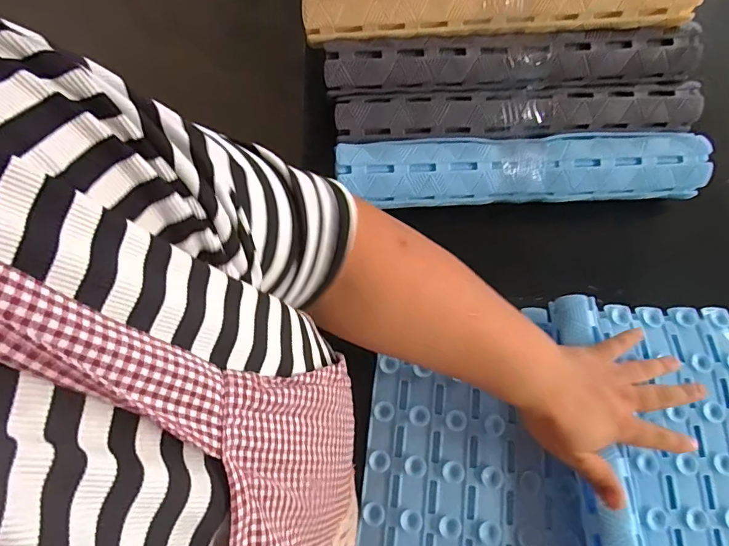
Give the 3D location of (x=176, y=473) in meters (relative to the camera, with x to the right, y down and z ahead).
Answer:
(-0.066, 0.070, 0.163)

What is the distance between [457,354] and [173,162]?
0.241 m

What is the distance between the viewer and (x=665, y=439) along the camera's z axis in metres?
0.407

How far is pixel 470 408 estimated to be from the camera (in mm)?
454

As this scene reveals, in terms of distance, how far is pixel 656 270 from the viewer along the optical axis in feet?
1.787

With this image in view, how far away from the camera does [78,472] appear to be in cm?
13.6

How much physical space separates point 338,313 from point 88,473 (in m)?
0.201

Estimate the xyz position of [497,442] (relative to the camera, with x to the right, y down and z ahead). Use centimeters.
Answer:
(12.6, 16.1, 44.6)

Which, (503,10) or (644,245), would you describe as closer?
(503,10)

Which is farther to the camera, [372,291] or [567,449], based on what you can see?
[567,449]

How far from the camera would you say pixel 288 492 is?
0.210 m

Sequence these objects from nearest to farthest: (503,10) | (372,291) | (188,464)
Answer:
1. (188,464)
2. (372,291)
3. (503,10)

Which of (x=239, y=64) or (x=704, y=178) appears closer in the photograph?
(x=704, y=178)

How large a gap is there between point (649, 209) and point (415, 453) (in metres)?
0.395

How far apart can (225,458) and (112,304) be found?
0.071 metres

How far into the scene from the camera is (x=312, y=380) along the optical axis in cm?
23.7

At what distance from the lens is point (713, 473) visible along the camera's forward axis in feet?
1.420

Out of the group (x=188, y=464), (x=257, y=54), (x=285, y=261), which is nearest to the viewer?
(x=188, y=464)

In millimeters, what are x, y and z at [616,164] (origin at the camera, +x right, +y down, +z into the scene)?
(267, -115, 498)

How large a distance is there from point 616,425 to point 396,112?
0.369m

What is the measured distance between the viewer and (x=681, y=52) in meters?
0.494

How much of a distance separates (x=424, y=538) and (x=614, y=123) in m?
0.474

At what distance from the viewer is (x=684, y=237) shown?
0.538 m
